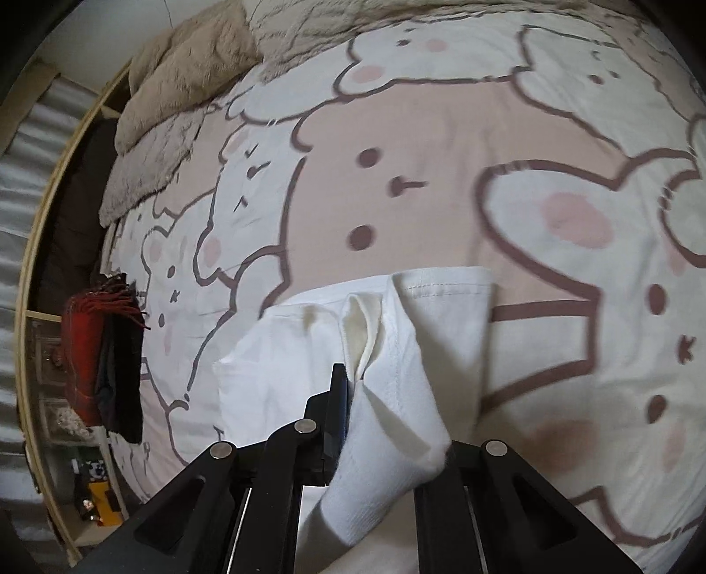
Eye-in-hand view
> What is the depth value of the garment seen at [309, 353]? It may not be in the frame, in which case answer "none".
208 mm
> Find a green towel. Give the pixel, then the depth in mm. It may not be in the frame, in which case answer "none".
none
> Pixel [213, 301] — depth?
313 mm
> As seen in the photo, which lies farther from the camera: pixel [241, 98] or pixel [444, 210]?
Pixel [241, 98]
